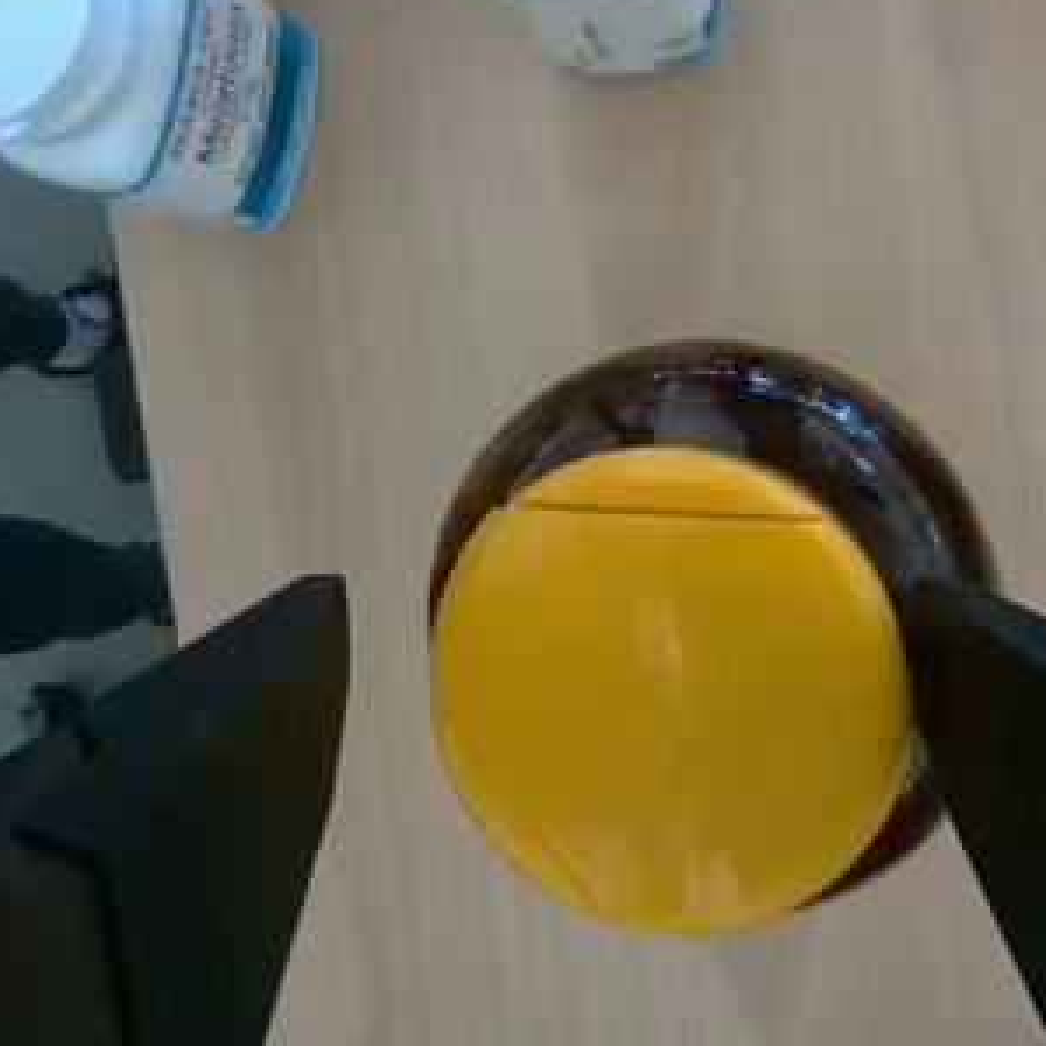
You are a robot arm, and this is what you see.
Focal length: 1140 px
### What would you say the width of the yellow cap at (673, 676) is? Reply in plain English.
The yellow cap at (673, 676) has a width of 42mm.

